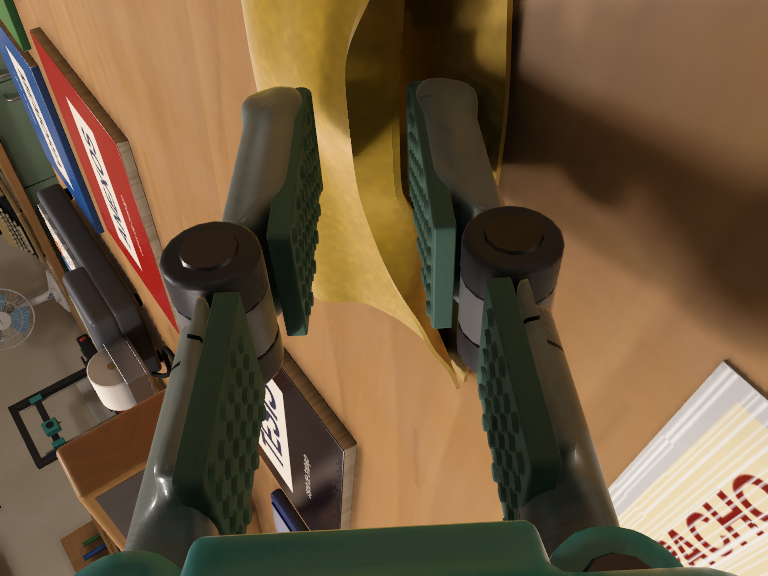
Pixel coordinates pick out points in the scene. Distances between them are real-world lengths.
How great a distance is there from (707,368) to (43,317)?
3.684 metres

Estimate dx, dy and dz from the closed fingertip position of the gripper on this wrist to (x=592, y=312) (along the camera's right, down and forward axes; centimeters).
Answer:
(4.6, 2.6, 0.8)

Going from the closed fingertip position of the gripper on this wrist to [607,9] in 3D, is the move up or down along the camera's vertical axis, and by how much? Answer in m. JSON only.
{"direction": "up", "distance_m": 0.021}

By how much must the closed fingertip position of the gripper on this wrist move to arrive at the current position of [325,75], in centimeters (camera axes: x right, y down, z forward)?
(-0.9, -2.5, 1.8)

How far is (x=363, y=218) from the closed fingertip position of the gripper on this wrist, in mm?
54

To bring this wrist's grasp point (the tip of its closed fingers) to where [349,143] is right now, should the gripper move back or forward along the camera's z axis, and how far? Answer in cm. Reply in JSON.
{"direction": "forward", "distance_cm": 2.2}

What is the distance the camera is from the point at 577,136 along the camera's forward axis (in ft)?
0.404

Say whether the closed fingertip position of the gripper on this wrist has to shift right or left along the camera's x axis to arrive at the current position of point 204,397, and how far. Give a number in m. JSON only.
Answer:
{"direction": "left", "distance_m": 0.018}

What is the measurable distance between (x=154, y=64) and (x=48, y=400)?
10.524 ft

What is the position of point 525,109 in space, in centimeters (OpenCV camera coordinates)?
(2.6, -3.3, 13.1)

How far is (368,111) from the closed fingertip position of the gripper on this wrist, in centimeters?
1.4

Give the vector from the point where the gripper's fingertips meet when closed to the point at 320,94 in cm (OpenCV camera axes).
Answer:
(-1.0, -2.2, 2.0)

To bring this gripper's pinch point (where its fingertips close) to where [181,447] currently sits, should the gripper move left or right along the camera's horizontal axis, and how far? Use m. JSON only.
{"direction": "left", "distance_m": 0.019}

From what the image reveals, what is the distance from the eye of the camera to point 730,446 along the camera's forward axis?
12.7 cm

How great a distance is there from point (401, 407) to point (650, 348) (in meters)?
0.137

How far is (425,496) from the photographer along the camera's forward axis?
0.934ft

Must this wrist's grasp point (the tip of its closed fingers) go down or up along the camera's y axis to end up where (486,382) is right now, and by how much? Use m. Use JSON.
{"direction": "down", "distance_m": 0.034}

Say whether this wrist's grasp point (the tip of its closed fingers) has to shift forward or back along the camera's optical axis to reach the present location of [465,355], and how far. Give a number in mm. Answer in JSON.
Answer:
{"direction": "back", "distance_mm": 18}

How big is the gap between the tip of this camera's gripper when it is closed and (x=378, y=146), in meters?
0.011

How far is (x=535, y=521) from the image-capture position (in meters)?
0.081
